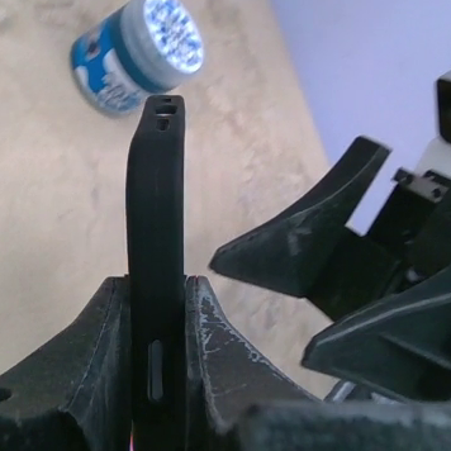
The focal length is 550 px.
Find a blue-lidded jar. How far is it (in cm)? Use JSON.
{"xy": [138, 55], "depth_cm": 34.4}
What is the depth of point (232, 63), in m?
0.577
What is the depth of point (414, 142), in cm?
68.3
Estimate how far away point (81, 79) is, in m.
0.371
